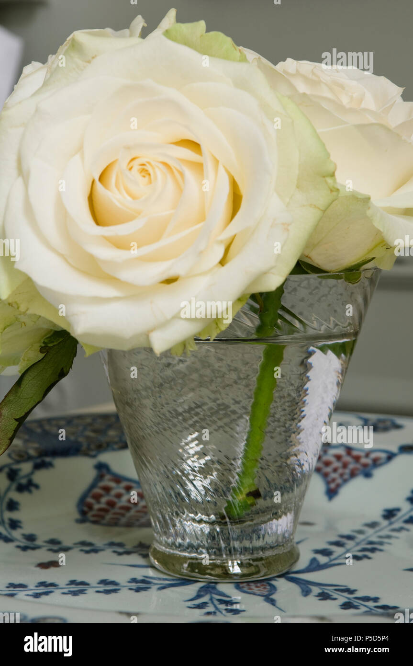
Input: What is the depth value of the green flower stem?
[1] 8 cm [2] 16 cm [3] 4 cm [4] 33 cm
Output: 4
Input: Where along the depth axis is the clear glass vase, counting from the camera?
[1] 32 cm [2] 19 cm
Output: 1
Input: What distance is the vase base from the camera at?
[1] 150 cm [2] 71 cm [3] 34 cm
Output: 3
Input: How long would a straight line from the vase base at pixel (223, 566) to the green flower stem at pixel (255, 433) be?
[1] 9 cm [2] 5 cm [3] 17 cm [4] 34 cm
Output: 2
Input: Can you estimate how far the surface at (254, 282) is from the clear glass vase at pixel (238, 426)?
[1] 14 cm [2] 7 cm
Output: 2
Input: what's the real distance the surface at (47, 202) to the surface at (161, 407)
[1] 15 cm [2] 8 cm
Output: 2
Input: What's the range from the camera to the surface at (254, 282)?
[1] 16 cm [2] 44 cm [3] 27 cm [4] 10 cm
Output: 3
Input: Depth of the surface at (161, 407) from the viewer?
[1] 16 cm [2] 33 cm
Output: 2
